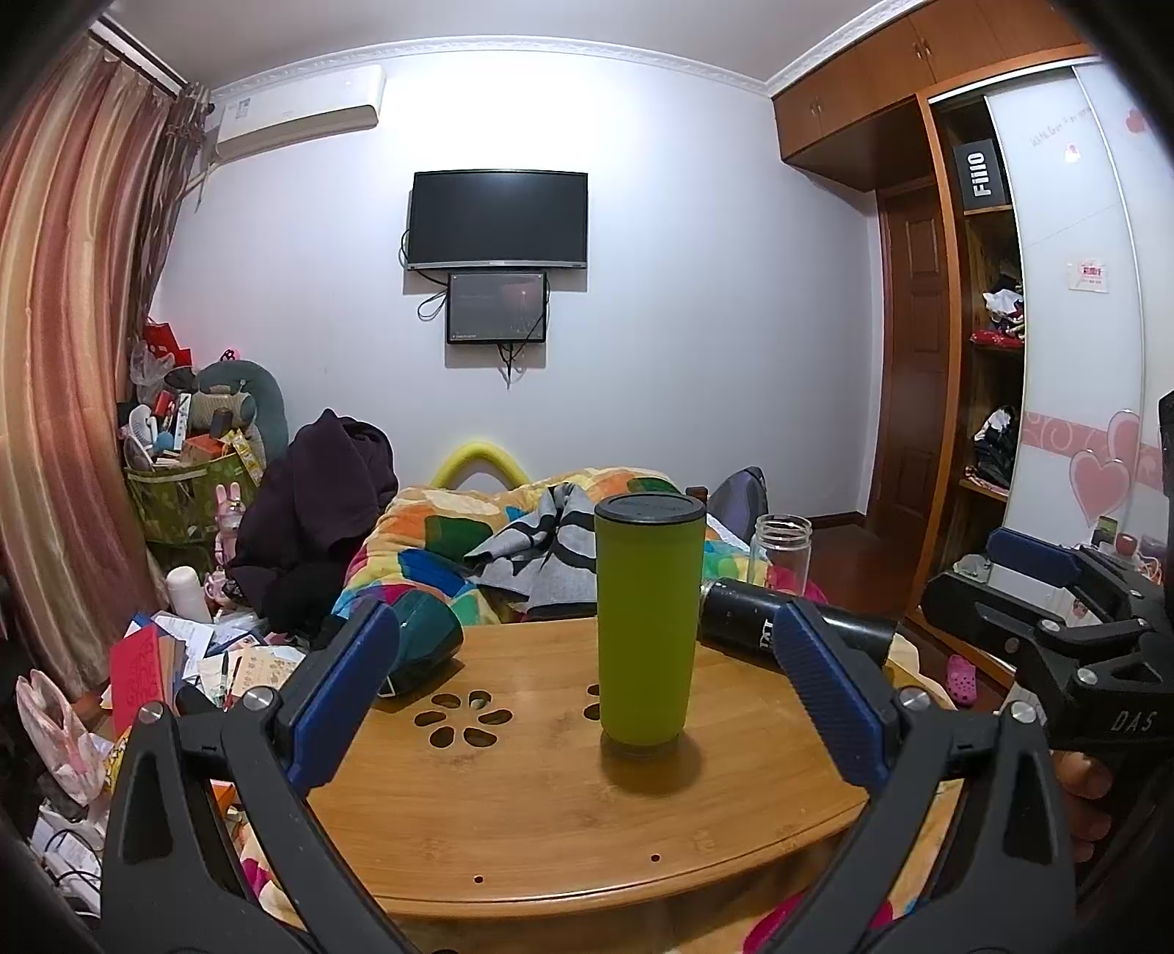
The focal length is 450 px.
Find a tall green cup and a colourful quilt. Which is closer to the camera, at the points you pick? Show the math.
Tall green cup: pixel (646, 624), depth ≈ 24.5 cm
Colourful quilt: pixel (456, 529), depth ≈ 93.5 cm
Compare the depths: 24.5 < 93.5
Answer: tall green cup
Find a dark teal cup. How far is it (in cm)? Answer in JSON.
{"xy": [419, 639], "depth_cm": 34.2}
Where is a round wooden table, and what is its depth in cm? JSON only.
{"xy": [529, 808], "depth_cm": 22.6}
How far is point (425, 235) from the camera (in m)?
1.560
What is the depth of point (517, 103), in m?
1.518
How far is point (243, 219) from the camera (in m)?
1.364
